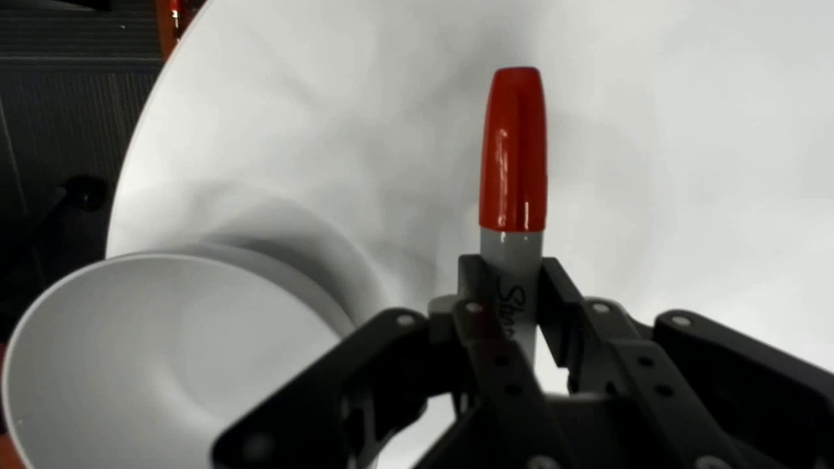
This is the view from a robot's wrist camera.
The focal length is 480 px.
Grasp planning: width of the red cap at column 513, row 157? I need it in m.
0.020 m.
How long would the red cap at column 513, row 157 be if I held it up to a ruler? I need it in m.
0.052 m.
